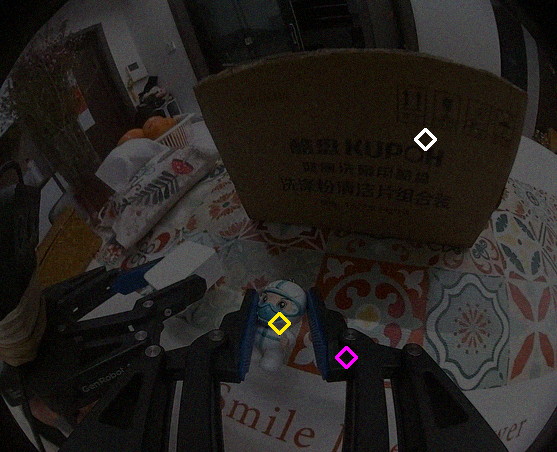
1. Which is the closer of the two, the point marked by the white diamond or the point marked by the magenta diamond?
The point marked by the magenta diamond
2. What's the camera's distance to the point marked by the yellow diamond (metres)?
0.111 m
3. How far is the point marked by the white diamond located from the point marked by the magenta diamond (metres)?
0.120 m
